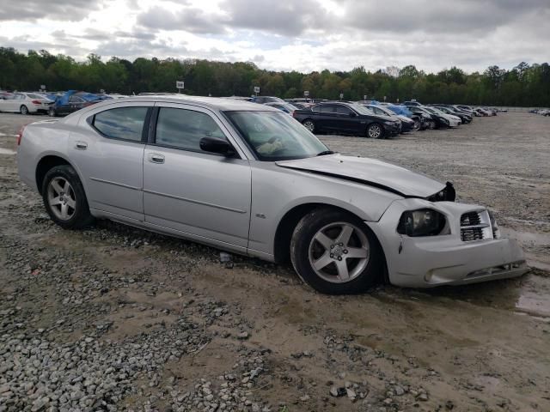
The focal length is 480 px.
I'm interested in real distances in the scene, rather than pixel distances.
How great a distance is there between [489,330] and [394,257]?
31.6 inches

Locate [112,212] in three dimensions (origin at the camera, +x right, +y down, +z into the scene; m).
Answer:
(-1.65, 0.07, 4.87)

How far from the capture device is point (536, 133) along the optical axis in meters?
30.2

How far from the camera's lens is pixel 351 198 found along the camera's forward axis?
3.63 m

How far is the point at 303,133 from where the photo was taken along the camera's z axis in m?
5.03

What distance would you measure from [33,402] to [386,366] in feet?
6.37

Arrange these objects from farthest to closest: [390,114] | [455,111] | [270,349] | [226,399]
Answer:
[455,111]
[390,114]
[270,349]
[226,399]

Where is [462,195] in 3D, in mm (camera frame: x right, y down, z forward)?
(3153, -180, 8062)

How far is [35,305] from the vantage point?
3510 millimetres

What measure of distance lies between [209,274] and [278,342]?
1286mm

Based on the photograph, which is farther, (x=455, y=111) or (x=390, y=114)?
(x=455, y=111)

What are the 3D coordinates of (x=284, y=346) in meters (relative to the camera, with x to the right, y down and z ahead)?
(0.06, 0.90, 3.06)

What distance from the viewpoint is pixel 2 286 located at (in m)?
3.81

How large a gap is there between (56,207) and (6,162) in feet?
18.5

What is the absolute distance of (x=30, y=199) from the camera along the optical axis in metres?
6.66

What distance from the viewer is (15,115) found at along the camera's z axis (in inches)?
1056

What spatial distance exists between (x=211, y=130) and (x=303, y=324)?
1976 millimetres

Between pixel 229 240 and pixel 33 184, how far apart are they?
9.03 feet

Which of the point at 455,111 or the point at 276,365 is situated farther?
the point at 455,111

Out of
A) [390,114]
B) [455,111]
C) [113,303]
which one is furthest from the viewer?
[455,111]

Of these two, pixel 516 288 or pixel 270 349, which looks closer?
pixel 270 349

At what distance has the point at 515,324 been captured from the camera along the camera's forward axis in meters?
3.43

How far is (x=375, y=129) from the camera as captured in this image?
2112 centimetres
